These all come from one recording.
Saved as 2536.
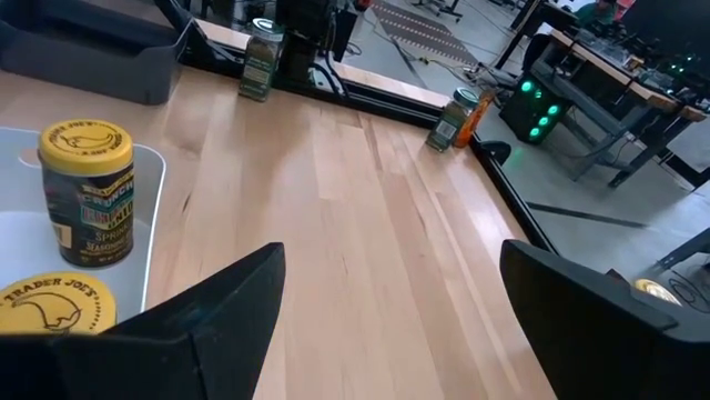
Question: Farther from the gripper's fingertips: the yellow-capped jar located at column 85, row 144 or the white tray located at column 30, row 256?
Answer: the white tray

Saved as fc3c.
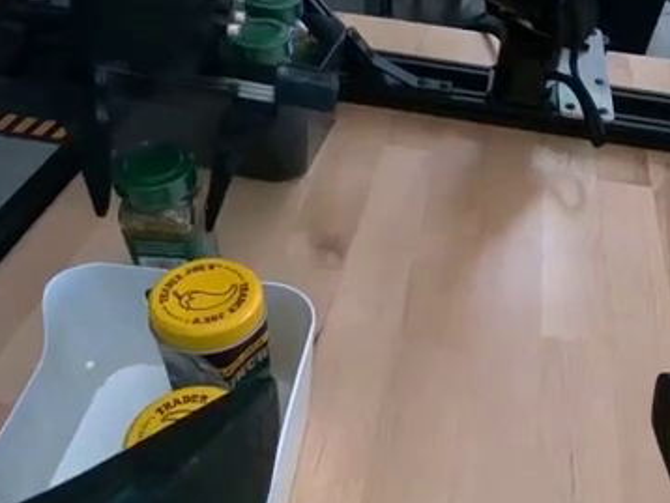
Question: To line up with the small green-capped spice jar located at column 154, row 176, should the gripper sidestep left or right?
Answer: left

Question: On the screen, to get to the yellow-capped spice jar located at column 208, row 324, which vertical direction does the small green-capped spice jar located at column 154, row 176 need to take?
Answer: down

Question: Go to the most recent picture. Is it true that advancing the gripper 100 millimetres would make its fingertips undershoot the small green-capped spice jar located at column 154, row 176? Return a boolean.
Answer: true

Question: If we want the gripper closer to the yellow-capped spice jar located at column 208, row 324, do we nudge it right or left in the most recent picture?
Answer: left

